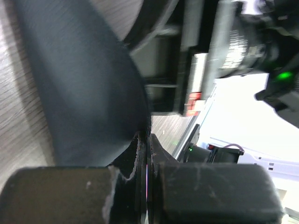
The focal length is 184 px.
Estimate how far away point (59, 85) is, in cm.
12.5
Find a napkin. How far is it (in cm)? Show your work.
Location: (89, 84)
Endpoints: (37, 89), (133, 63)
Size in pixels = sqrt((133 - 37)^2 + (89 - 63)^2) = 99 px
Actual size ≈ 6.5 cm
Depth = focal length * actual size / size in pixels = 184 * 6.5 / 99 = 12.1 cm
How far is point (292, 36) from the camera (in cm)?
16.2
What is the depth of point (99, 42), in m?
0.132
